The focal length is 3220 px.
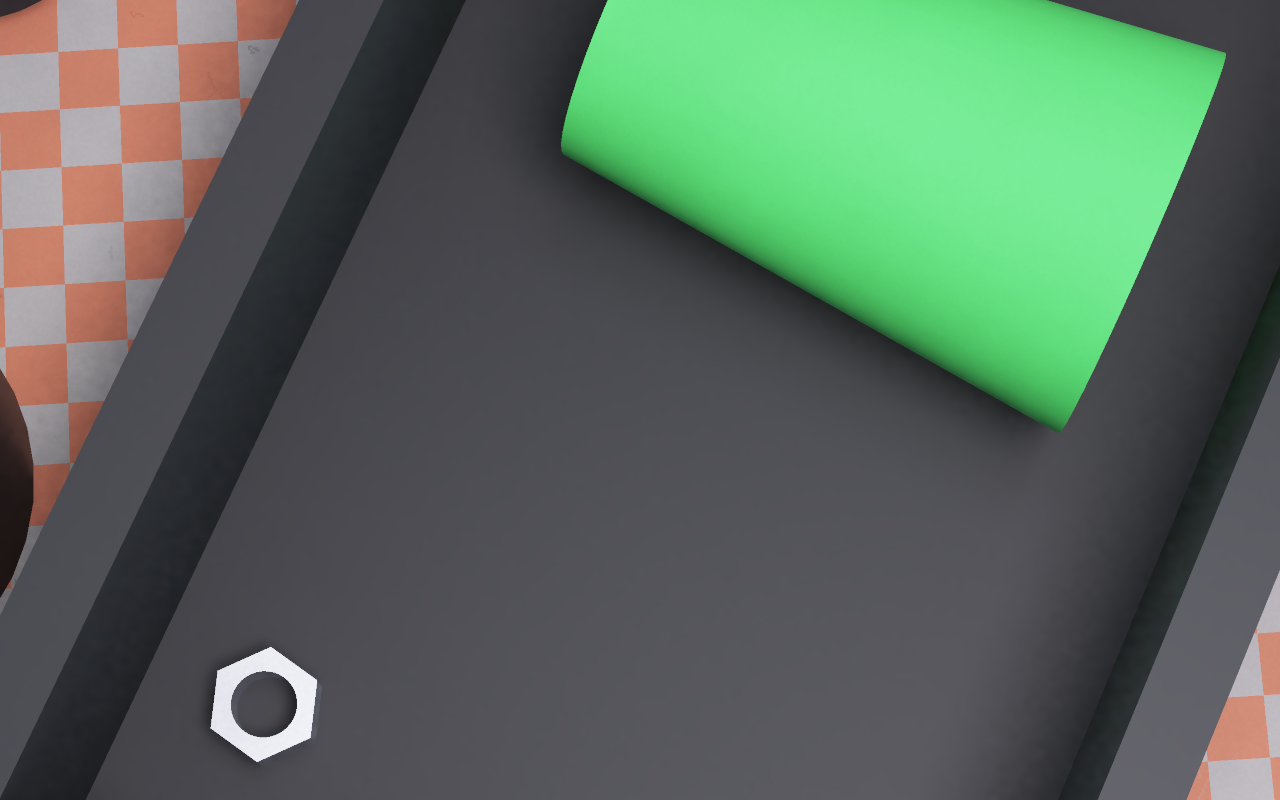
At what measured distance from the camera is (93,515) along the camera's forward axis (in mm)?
562

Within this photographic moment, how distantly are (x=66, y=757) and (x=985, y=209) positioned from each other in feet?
0.64

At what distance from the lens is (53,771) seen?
58.5 centimetres

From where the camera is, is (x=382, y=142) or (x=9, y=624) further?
(x=382, y=142)

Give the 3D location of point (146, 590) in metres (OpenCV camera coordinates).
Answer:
(-0.091, 0.035, 0.597)

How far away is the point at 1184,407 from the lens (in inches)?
25.19

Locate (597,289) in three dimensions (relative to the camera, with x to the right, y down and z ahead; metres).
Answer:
(-0.009, -0.022, 0.645)

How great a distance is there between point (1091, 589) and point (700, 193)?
0.11 metres

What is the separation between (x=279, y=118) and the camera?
57.7 centimetres

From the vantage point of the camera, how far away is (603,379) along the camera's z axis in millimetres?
641

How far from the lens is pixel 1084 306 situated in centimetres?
57.4

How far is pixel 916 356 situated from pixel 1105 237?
0.08 m

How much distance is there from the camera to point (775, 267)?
1.986 feet

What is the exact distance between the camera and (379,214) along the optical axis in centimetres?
64.8

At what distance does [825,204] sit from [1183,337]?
0.10 m

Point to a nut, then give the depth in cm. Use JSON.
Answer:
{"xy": [246, 676], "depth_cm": 61.9}

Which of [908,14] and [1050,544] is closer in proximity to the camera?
[908,14]
